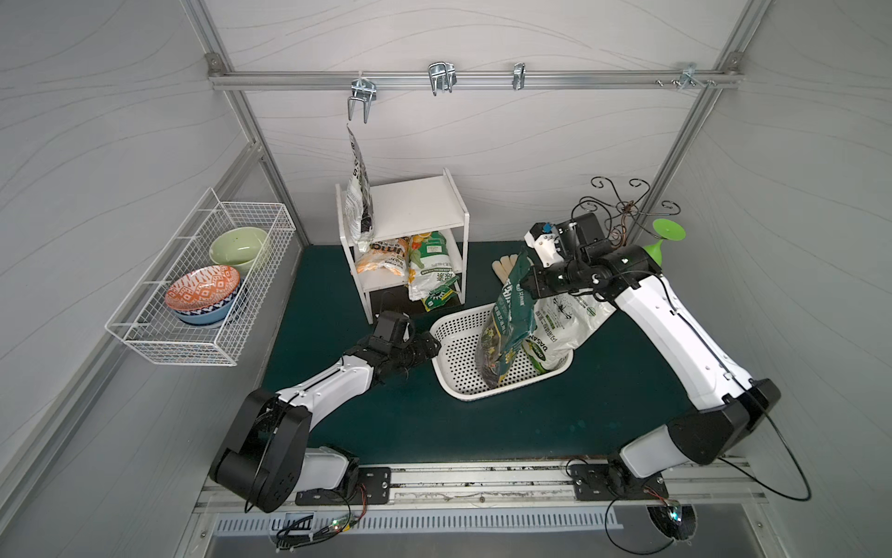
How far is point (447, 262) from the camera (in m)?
0.916
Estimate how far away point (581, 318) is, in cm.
80.3
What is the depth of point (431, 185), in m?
0.910
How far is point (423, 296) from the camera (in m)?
0.857
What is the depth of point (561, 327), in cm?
84.4
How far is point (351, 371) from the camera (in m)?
0.586
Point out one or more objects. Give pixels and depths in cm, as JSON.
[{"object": "black white fertilizer bag", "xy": [359, 218], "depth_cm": 68.8}, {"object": "white green lower shelf bag", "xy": [430, 267], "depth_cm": 88.9}, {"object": "orange snack bag", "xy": [393, 255], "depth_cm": 86.1}, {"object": "white two-tier shelf", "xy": [420, 206], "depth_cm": 88.8}, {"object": "small yellow green packet", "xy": [434, 300], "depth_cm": 102.5}]
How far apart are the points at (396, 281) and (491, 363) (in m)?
0.327
